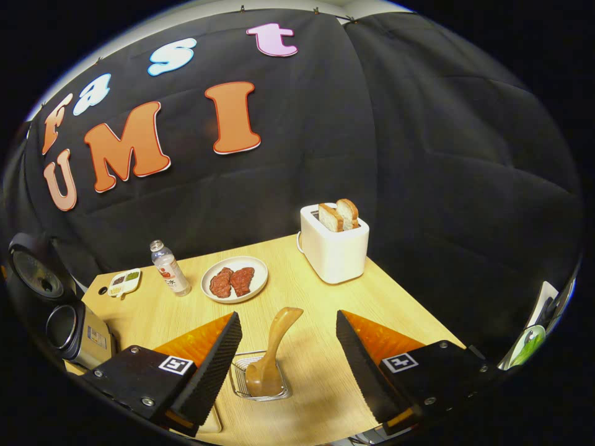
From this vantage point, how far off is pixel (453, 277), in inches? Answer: 20.6 in
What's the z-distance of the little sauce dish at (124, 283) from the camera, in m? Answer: 0.494 m
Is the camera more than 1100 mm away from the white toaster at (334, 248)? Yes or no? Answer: no
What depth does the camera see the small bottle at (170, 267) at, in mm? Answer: 429 mm
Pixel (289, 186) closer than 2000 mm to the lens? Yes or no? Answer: yes
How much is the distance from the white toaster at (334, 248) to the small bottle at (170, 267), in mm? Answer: 414 mm
